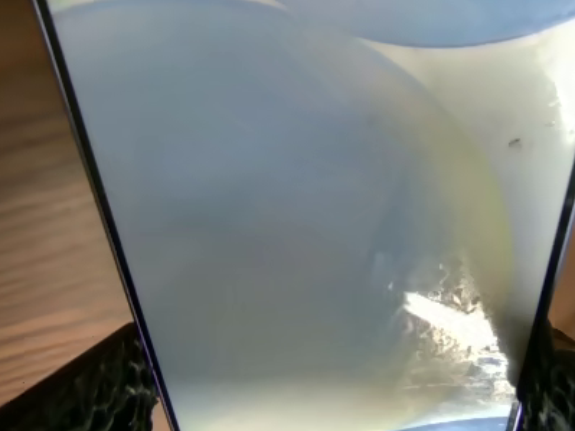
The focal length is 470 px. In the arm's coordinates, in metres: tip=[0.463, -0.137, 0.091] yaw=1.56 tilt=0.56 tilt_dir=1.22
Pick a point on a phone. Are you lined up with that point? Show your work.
Phone: at (336, 78)
Going straight down, the gripper lands at: (344, 348)
Gap right in the image ≈ 0.002 m
Gap up in the image ≈ 0.056 m
Image right, in the arm's axes = (cos(yaw), sin(yaw)) = (cos(1.56), sin(1.56)) = (0.011, 1.000)
Image up, in the arm's axes = (-sin(yaw), cos(yaw)) = (-1.000, 0.011)
Move = gap right · image right + gap up · image up = 0.002 · (0.011, 1.000) + 0.056 · (-1.000, 0.011) = (-0.056, 0.003) m
New position = tip + move = (0.463, -0.137) + (-0.056, 0.003) = (0.407, -0.134) m
Distance to move = √((-0.056)² + 0.003²) = 0.056 m
Lined up (within 0.02 m)? 0.056 ≥ 0.02, so no
